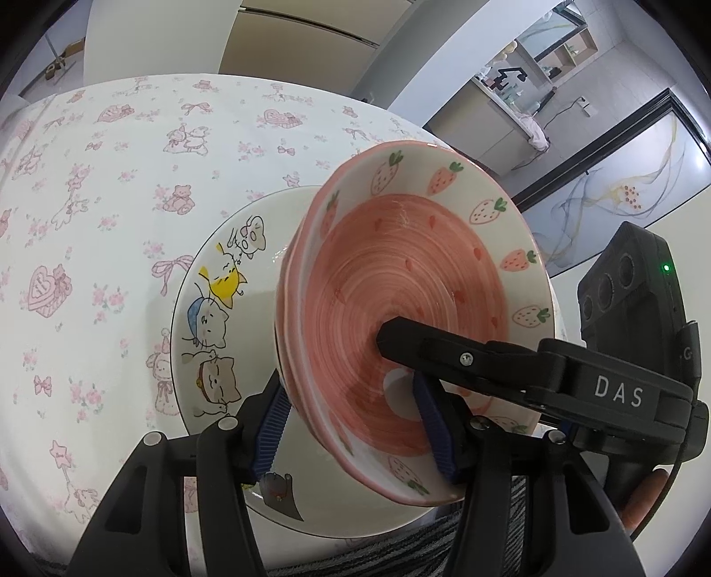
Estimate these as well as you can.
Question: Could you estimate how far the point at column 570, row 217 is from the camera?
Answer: ~140.3 cm

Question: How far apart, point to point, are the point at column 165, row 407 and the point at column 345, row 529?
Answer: ~11.4 cm

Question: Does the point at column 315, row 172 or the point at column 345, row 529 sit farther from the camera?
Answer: The point at column 315, row 172

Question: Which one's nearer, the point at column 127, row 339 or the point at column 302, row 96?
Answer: The point at column 127, row 339

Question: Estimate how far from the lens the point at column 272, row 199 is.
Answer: ~14.4 cm

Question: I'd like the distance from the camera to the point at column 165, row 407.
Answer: ~11.7 cm

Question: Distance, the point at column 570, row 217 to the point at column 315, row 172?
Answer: ~198.2 cm

